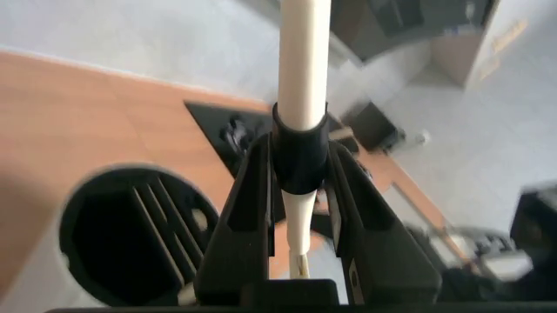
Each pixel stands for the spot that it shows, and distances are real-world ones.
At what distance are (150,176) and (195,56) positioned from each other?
2.129 ft

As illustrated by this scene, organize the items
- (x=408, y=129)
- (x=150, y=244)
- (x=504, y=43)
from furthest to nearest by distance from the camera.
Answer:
(x=408, y=129) > (x=504, y=43) > (x=150, y=244)

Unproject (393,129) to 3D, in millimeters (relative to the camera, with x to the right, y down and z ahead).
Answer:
(737, -187, 1765)

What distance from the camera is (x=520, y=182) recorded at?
1600mm

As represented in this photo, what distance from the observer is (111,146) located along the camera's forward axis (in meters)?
0.515

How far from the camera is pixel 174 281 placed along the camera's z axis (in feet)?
0.728

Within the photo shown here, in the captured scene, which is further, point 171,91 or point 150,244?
point 171,91

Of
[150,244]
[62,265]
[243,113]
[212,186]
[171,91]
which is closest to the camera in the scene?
[62,265]

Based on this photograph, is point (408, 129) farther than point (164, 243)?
Yes

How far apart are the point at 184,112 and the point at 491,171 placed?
180.4cm

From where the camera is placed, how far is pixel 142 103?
0.657 meters

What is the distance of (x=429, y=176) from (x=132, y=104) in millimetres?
1769

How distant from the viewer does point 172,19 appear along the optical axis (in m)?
0.681

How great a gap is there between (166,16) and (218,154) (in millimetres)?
351

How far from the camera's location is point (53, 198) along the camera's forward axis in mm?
387

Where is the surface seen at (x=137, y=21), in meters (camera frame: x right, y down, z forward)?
(-0.311, -0.310, 0.631)

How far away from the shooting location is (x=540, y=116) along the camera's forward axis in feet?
4.986

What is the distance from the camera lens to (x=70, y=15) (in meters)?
0.539

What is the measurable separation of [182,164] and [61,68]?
297 mm

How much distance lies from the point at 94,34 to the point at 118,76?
99 millimetres

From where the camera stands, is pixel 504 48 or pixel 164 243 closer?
pixel 164 243

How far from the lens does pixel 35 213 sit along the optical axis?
0.359 m

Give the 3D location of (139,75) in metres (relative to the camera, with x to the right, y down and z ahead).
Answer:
(-0.355, -0.218, 0.731)
